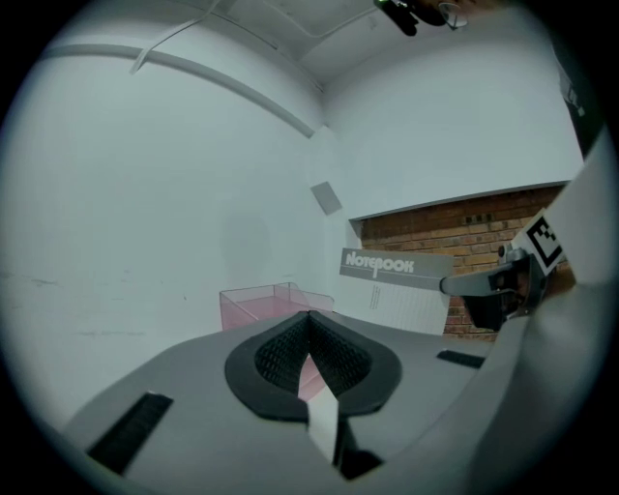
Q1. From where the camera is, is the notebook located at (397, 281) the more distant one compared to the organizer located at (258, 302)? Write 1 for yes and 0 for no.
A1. 0

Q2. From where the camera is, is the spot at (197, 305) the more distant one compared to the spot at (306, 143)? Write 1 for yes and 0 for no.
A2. 0

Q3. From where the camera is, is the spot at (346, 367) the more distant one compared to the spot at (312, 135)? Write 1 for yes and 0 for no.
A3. 0

